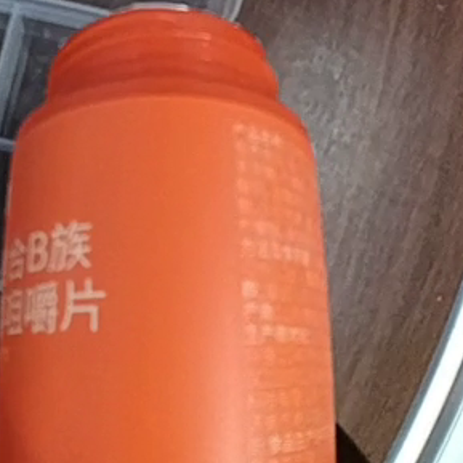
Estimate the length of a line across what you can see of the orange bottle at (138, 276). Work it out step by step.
Actual size ~ 4.7 cm
Edges: (5, 276), (326, 276)
Size in the image = 326 - 5 = 321 px
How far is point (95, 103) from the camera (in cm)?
7.6
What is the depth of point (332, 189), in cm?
14.6
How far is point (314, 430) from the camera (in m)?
0.066
